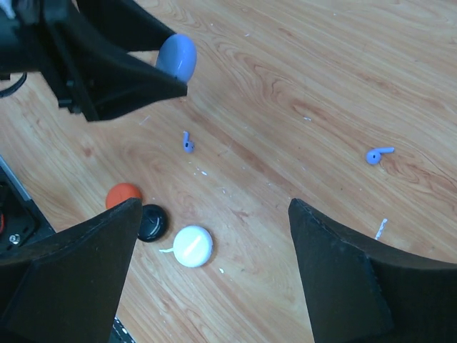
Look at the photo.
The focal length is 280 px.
The approach depth from the fingertips to the black disc located at [154, 219] is about 9.8cm.
The sideways correction needed to align the end effector with the black disc located at [154, 219] is 8.5cm left.
